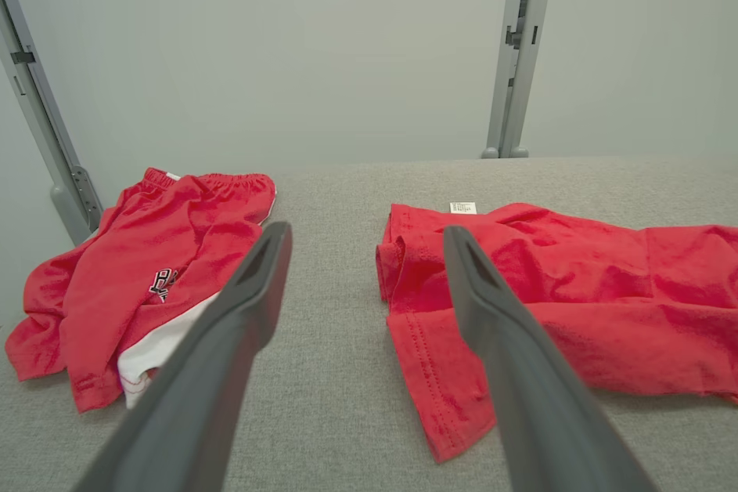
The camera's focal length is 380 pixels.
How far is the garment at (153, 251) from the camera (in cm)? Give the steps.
True size ≈ 25.1 cm
Endpoints: (34, 377), (225, 175)
Size in pixels = √((225 − 34)² + (377 − 175)²) = 278 px
Depth = focal length × true size / size in pixels = 380 × 25.1 / 278 = 34.3 cm
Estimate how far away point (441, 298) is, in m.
0.266
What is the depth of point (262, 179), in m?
0.433
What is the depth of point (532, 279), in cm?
25.3
